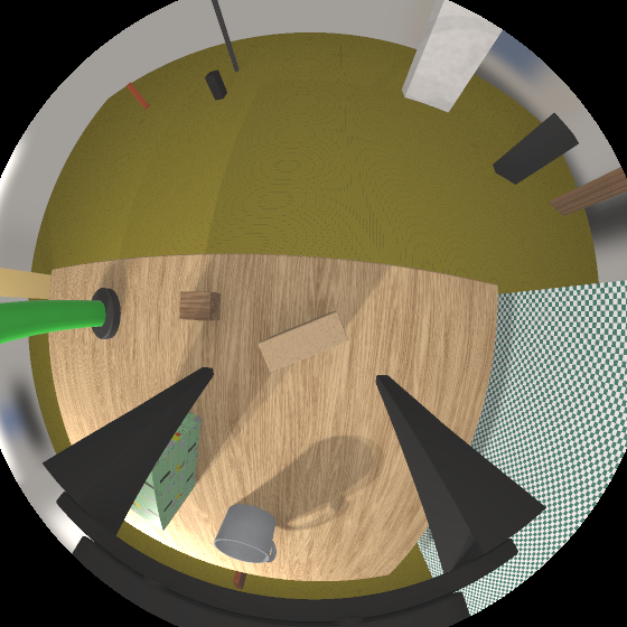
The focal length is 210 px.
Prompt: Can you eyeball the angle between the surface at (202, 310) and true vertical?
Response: approximately 89 deg

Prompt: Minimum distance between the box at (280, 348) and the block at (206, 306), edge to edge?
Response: approximately 69 millimetres

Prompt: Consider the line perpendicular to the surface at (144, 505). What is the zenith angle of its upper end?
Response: approximately 0 deg

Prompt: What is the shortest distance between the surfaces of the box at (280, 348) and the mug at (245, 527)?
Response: approximately 286 millimetres

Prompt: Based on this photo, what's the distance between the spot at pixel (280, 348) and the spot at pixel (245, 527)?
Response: approximately 310 millimetres

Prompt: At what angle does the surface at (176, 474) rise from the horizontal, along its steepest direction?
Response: approximately 90 deg

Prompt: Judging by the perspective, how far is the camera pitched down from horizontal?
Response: approximately 90 deg

